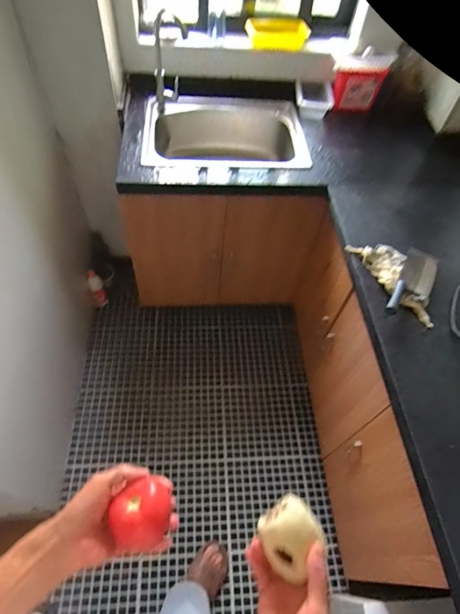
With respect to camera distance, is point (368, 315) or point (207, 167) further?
point (207, 167)

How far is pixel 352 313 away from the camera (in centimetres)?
106.7

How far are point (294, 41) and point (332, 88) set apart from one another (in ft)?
0.668

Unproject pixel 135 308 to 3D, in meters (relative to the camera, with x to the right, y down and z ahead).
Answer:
(-0.431, 0.009, 1.690)

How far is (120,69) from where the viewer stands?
3.975 ft

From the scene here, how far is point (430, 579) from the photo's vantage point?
0.732m

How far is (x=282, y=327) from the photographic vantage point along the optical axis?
1.707 metres

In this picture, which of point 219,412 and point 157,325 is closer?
point 219,412

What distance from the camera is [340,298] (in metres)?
1.126

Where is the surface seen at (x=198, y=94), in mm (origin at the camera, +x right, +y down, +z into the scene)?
(-113, -753, 1316)

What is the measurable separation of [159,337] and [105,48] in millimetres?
1059

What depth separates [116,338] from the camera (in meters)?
1.641

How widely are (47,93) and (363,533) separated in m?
1.585

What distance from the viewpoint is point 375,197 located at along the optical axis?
44.32 inches

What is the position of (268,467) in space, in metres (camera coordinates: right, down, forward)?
(0.147, 0.607, 1.405)

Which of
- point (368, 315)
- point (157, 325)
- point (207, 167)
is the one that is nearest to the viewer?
point (368, 315)

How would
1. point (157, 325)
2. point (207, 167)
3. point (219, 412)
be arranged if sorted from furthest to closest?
point (157, 325) > point (219, 412) > point (207, 167)

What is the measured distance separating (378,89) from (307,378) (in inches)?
42.89

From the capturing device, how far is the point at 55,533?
417 mm

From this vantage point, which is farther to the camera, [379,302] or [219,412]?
[219,412]

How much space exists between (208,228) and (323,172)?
1.358ft

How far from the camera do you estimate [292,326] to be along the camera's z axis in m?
1.698

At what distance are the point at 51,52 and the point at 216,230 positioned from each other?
0.688 meters
